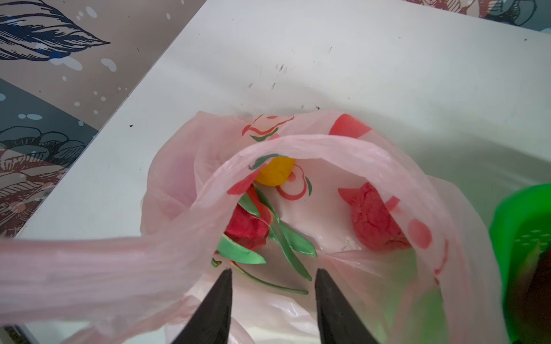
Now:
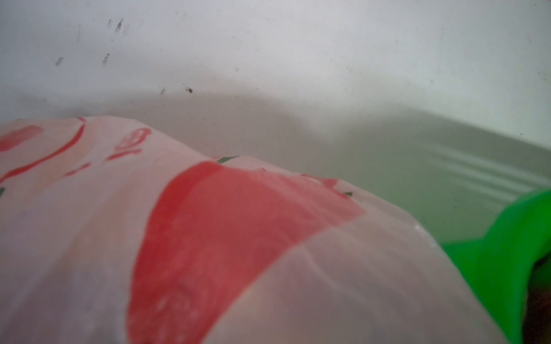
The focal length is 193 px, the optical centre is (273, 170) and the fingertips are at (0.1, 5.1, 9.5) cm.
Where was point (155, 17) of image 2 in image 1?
[302, 63]
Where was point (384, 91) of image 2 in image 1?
[459, 123]
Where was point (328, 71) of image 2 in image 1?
[414, 105]
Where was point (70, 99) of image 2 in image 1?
[253, 106]
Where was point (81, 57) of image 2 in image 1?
[260, 84]
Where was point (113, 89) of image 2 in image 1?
[275, 103]
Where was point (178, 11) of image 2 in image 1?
[315, 61]
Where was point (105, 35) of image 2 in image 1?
[274, 73]
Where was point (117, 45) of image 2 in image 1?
[280, 79]
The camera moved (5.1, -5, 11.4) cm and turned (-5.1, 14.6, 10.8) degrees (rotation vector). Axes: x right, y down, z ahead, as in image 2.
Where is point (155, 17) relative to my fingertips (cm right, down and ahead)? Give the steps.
In image 1: (302, 63)
Lens distortion: small
Without the rotation = (302, 63) rotated by (5.1, -14.6, -10.8) degrees = (229, 39)
Shift in x = 229 − 155 = 74 px
Pixels from centre = 229 − 273 = -44 px
Depth = (focal length × move right − pixels from centre × move ahead) / shift = (193 × 5.1 − (-44) × 11.4) / 74 = (984.3 − (-501.6)) / 74 = 1485.9 / 74 = 20.1 cm
Right of the camera ≈ -12.3 cm
Down from the camera ≈ -14.9 cm
From the fingertips = (right, down, depth) − fingertips = (-12.3, -14.9, 20.1) − (0.1, 5.1, 9.5) = (-12.4, -20.0, 10.6) cm
Would closing now pinch that exact spot? no
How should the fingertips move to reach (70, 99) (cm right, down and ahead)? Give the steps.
In image 1: (253, 106)
Lens distortion: small
Without the rotation = (253, 106) rotated by (5.1, -14.6, -10.8) degrees = (184, 91)
Shift in x = 184 − 70 = 114 px
Pixels from centre = 184 − 273 = -89 px
Depth = (focal length × move right − pixels from centre × move ahead) / shift = (193 × 5.1 − (-89) × 11.4) / 114 = (984.3 − (-1014.6)) / 114 = 1998.9 / 114 = 17.5 cm
Right of the camera ≈ -18.5 cm
Down from the camera ≈ -6.0 cm
From the fingertips = (right, down, depth) − fingertips = (-18.5, -6.0, 17.5) − (0.1, 5.1, 9.5) = (-18.6, -11.1, 8.0) cm
Would closing now pinch that exact spot? no
